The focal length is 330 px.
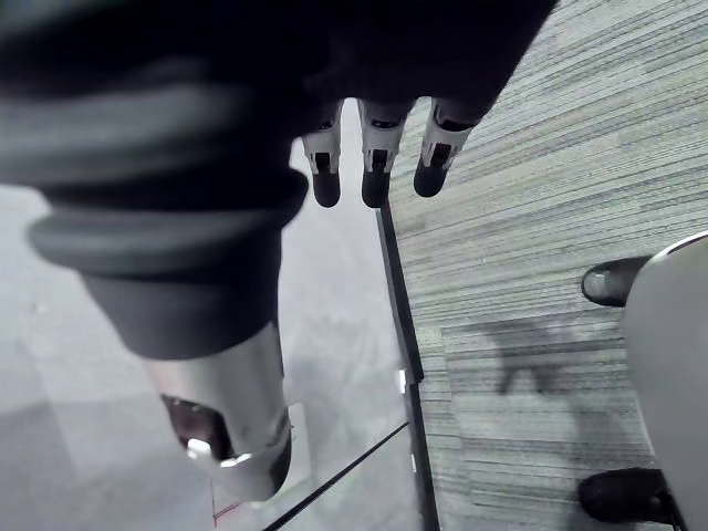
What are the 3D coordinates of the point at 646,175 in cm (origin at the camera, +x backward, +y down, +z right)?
(-50.8, -15.7, 46.1)

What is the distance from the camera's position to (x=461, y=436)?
0.667 m

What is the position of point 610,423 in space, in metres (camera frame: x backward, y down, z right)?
(-0.529, 0.230, 0.421)

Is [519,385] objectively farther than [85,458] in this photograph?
Yes

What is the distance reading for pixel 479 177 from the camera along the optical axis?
656mm

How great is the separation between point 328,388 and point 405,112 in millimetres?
390

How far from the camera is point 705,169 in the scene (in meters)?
0.468

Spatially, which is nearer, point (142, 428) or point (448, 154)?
point (448, 154)

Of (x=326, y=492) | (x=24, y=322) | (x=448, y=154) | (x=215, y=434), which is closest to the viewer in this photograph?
(x=215, y=434)

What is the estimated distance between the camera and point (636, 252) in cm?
51.1

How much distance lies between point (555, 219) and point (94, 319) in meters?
0.649

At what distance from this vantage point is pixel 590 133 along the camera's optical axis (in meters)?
0.551

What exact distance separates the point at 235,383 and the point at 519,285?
0.642 meters

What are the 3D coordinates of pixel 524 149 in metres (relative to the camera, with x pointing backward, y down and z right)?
(-0.607, -0.232, 0.326)

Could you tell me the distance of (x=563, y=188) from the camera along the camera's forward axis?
0.568 m

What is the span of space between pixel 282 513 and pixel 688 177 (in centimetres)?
70.1

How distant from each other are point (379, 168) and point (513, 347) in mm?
576

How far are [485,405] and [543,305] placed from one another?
0.218m

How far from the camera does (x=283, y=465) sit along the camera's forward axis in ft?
0.340

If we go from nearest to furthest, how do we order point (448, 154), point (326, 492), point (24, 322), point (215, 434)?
point (215, 434), point (448, 154), point (24, 322), point (326, 492)

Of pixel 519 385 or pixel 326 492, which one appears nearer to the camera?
pixel 326 492

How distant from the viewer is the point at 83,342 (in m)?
0.246

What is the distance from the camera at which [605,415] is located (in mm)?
533
